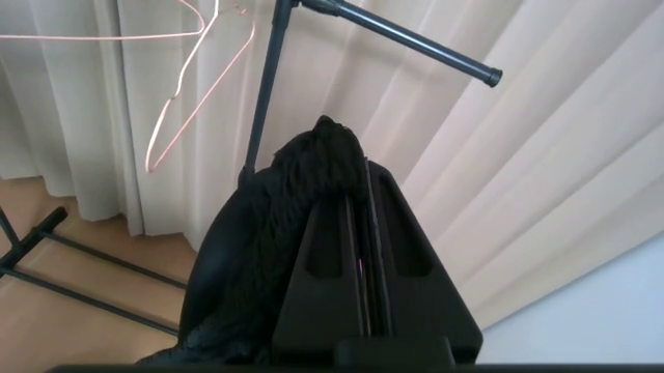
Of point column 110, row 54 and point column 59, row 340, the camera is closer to point column 110, row 54.
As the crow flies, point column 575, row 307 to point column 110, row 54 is 57.6 in.
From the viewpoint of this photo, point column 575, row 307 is 39.7 in away.
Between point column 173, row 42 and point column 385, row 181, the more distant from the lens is point column 173, row 42.
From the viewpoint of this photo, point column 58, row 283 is 47.7 in away.
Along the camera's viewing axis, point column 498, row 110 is 28.4 in out.
